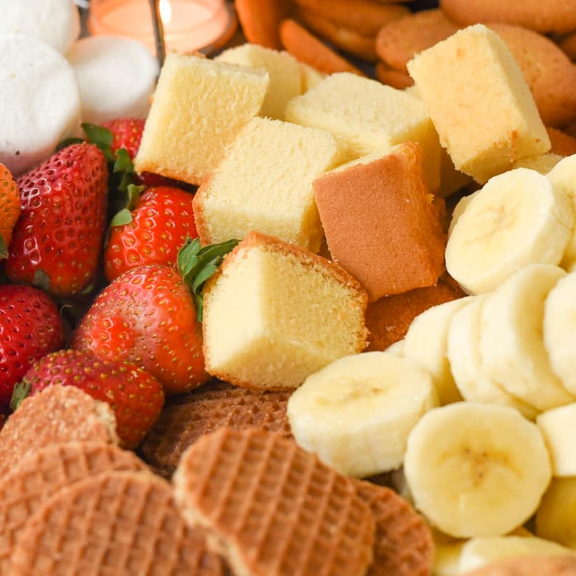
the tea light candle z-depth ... 54 centimetres
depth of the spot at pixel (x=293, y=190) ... 42 centimetres
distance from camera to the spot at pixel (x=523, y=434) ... 36 centimetres
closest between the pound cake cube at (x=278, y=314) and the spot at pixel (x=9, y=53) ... the pound cake cube at (x=278, y=314)
